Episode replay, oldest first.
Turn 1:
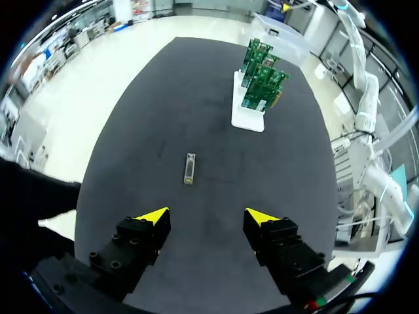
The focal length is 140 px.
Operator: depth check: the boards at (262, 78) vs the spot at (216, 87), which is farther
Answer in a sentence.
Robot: The spot at (216, 87) is more distant.
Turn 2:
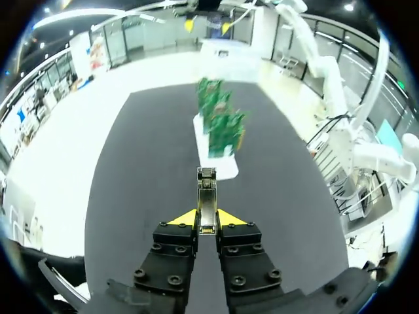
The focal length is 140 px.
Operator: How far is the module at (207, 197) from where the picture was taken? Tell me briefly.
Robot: Maybe 11.9cm.
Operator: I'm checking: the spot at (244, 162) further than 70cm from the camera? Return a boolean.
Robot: false
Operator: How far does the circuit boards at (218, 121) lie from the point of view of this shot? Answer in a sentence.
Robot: It's roughly 22.2cm from the lens.
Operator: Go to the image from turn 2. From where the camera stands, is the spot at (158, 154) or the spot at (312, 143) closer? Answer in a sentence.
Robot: The spot at (158, 154) is closest.
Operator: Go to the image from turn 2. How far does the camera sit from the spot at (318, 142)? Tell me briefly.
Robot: 55.0cm from the camera.
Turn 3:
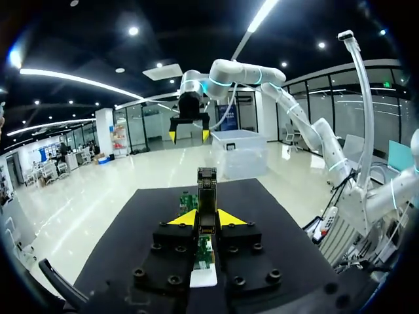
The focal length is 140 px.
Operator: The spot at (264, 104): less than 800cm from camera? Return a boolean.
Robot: true
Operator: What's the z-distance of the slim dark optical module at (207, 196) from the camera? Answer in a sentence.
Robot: It's roughly 12.0cm from the lens.
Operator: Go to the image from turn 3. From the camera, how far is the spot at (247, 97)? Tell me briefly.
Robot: Roughly 532.9cm.
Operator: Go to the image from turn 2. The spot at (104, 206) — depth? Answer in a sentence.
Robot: I'd say 24.9cm.
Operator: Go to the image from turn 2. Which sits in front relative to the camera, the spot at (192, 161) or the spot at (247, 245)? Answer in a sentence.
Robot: I'd say the spot at (247, 245).
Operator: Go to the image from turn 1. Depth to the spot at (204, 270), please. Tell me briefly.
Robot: 19.3cm or so.
